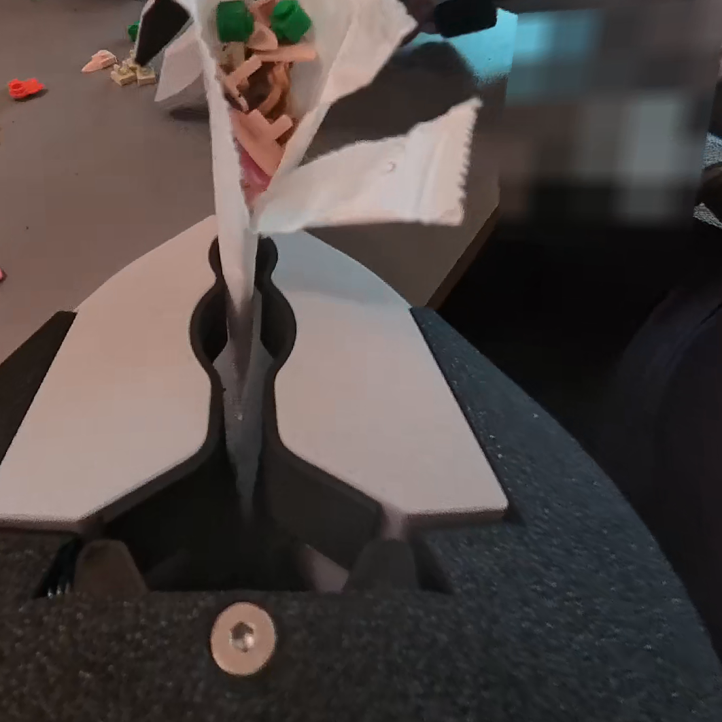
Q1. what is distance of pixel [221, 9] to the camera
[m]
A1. 0.108 meters.

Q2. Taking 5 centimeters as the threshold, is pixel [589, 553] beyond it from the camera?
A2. Yes.

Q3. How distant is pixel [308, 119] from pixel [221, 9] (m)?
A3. 0.035 meters.

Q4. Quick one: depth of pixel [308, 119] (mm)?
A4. 106 millimeters.

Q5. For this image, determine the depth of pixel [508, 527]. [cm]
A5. 7.2 centimeters.

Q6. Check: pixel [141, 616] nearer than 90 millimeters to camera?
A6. Yes.

